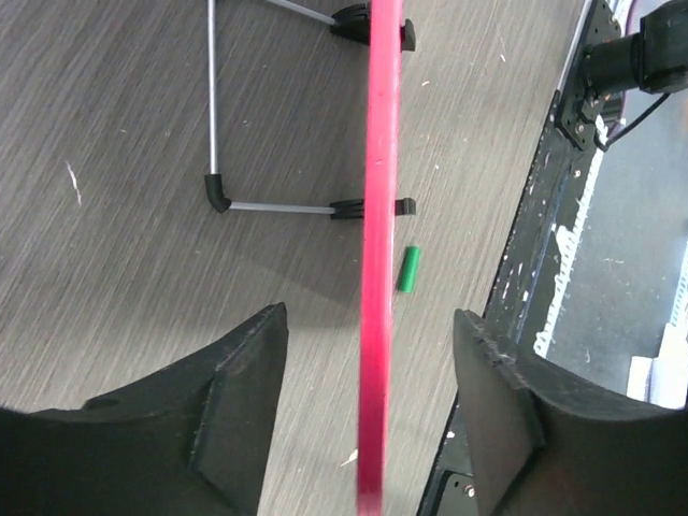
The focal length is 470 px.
Say whether the spot at (501, 139) sits closer to the lens than the spot at (41, 28) does. (Y/N)
N
Range to the spot at (426, 154), in mm?
428 mm
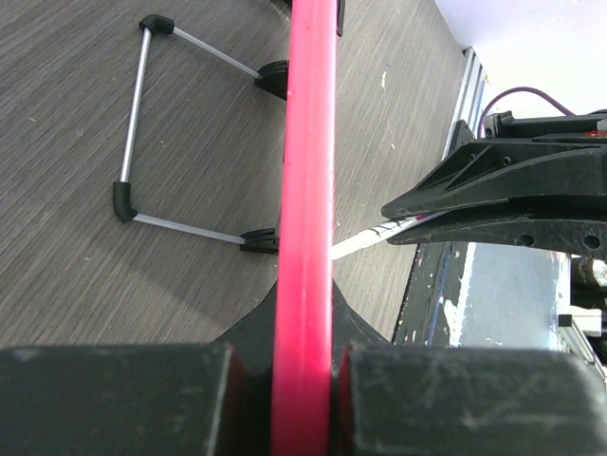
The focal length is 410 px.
Say whether the spot at (533, 104) sits closer to the lens than the spot at (152, 300) does. (Y/N)
N
Range to the spot at (246, 78), in mm?
359 mm
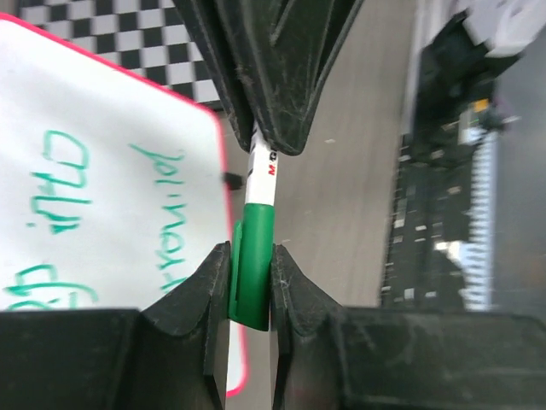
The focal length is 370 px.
Say whether the spot at (531, 269) sits closer to the lens than the spot at (150, 89) does. (Y/N)
N
Range to the spot at (293, 104), in mm?
119 mm
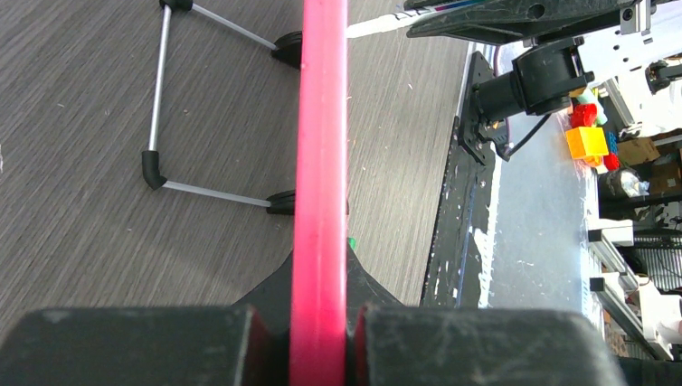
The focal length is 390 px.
Say whether the spot at (679, 1) sits closer to the lens than the spot at (578, 192) does. (Y/N)
Y
Range to the spot at (662, 14), in mm?
455 mm
